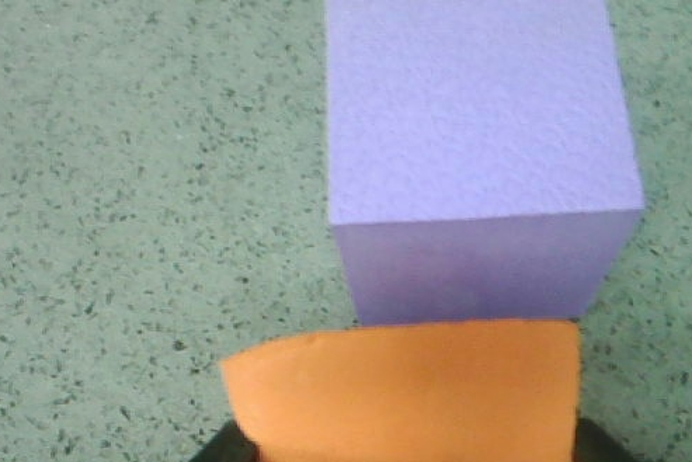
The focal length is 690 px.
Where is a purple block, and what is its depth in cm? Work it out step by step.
Location: (484, 174)
Edge pixels: (328, 162), (634, 159)
Size in pixels = sqrt((634 - 328)^2 + (162 - 159)^2) = 306 px
Real size ≈ 6.0 cm
Depth = focal length * real size / size in pixels = 690 * 6.0 / 306 = 13.5 cm
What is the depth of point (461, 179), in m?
0.134
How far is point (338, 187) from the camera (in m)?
0.135
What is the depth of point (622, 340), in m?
0.183
